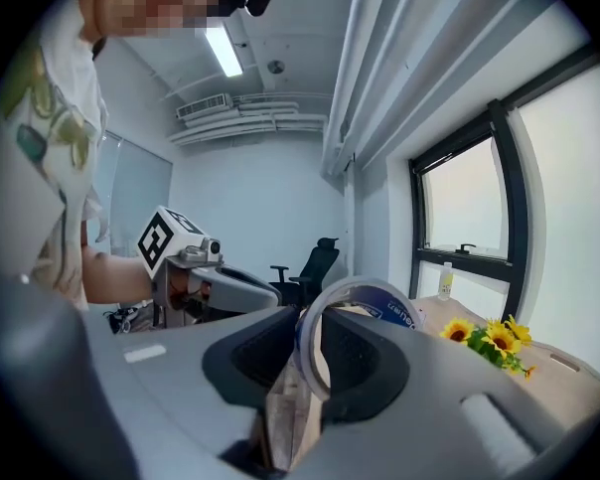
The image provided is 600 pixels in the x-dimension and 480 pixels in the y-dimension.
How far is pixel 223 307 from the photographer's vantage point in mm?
138

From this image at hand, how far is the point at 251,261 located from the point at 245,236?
443mm

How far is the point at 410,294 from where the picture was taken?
1.197 meters

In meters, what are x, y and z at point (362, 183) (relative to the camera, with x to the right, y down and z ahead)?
(0.837, -0.766, 1.844)

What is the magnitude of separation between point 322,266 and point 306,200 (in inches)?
44.99

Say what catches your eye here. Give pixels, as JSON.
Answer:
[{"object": "roll", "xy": [373, 301]}]

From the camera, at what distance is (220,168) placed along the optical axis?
2.382 metres

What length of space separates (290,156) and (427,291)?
2.606 metres

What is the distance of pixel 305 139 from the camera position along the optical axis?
2271 mm

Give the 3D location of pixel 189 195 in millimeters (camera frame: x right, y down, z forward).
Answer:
(-2122, -830, 2440)

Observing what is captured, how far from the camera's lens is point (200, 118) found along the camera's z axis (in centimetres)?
170.7

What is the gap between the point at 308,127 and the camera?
1975mm

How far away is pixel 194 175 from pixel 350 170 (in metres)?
2.788

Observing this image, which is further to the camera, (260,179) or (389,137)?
(260,179)

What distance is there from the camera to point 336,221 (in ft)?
7.674

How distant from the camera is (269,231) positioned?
2404mm

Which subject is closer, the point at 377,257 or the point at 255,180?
the point at 377,257

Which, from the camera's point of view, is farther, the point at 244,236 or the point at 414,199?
the point at 244,236
